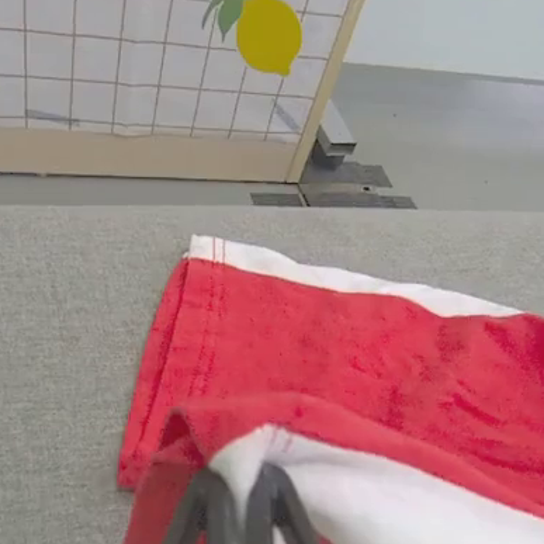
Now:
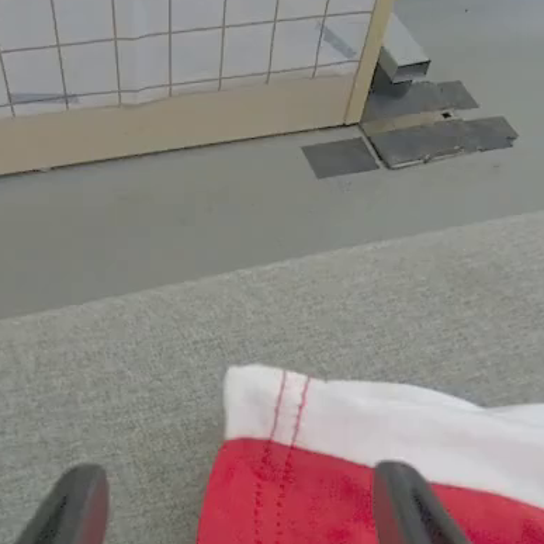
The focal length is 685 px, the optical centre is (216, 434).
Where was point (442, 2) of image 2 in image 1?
[376, 104]
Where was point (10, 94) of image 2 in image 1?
[27, 110]
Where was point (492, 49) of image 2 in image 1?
[409, 146]
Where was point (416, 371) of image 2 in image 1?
[271, 253]
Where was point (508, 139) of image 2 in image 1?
[410, 214]
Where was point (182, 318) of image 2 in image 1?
[151, 212]
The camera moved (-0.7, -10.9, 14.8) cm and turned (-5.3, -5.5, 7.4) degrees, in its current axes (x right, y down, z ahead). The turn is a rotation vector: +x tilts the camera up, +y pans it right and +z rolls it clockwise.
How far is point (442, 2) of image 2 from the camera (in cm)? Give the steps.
In image 1: (376, 104)
Lens distortion: too large to triangulate
Depth by eye ≈ 86.0 cm
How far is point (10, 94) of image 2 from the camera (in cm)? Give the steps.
In image 1: (27, 110)
Lens distortion: small
Without the rotation = (27, 110) rotated by (5.3, 5.5, -7.4) degrees = (44, 62)
Disparity in x = 44 - 10 = 34 px
Pixels from centre = 44 - 216 = -172 px
Depth = (focal length * move right - pixels from centre * move ahead) / disparity = (685 * (-0.7) - (-172) * 14.8) / 34 = (-479.5 - (-2545.6)) / 34 = 2066.1 / 34 = 60.8 cm
